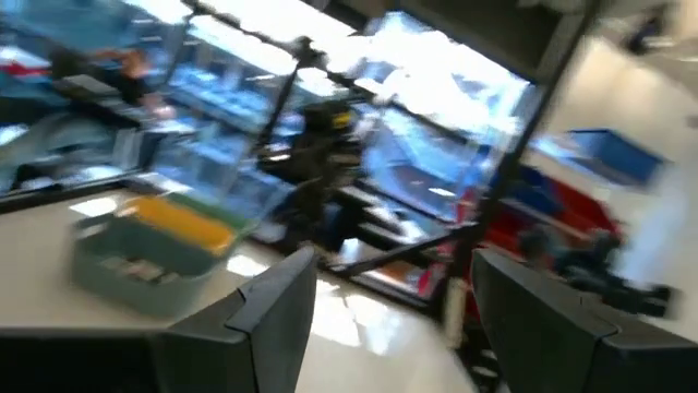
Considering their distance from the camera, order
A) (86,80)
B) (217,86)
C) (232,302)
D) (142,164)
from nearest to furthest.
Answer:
(232,302), (86,80), (142,164), (217,86)

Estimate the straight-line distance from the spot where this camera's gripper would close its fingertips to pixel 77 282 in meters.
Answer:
0.418

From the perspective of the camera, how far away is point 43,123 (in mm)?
2078

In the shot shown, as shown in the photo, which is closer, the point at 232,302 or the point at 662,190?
the point at 232,302

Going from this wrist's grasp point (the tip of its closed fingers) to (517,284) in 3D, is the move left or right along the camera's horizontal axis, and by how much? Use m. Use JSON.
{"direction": "right", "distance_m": 0.026}

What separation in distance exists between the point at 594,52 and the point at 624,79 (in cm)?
29.4

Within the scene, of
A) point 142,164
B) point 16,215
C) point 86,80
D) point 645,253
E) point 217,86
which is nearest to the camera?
point 16,215

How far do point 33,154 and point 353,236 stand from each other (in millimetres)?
2128

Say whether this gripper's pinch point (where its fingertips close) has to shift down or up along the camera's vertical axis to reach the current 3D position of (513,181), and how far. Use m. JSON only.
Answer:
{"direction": "up", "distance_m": 0.059}

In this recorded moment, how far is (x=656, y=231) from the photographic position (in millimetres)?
2495

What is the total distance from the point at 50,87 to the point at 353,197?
70.24 inches

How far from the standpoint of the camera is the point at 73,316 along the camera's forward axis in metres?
0.346

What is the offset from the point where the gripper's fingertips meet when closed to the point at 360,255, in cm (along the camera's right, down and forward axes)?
(1.6, 15.4, 99.2)

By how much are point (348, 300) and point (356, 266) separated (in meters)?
0.104

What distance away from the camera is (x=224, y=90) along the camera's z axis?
3.218 meters

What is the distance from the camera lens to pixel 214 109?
3220 mm

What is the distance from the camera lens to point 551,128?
2.749m

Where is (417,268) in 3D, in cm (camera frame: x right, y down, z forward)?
(21.1, 22.0, 114.8)

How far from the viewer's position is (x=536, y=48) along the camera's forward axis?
4.887 feet

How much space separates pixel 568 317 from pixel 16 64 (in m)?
2.652

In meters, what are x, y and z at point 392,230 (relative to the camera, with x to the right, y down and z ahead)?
(0.138, 0.106, 1.225)

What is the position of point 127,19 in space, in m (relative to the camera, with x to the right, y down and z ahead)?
(-1.822, -1.465, 2.829)

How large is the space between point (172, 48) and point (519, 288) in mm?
3640

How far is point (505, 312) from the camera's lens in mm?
82

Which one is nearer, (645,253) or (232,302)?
(232,302)

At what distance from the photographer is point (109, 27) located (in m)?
2.787
